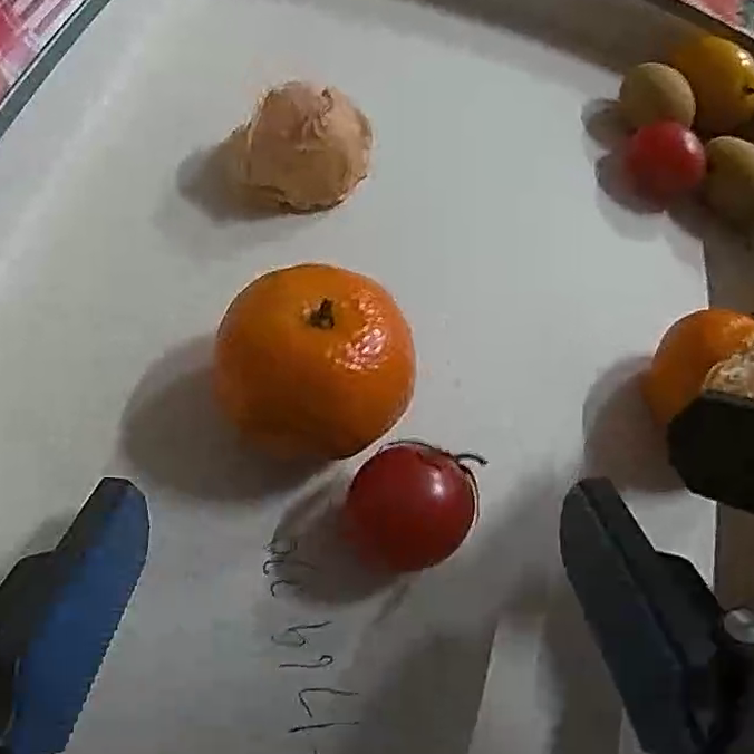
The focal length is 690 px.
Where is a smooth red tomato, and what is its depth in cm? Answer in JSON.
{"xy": [412, 505], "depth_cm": 11.3}
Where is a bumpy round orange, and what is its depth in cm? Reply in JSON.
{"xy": [317, 360], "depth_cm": 11.3}
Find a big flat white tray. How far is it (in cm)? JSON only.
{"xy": [460, 42], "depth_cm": 21.5}
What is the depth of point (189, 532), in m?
0.124
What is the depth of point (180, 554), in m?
0.122
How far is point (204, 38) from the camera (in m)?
0.196
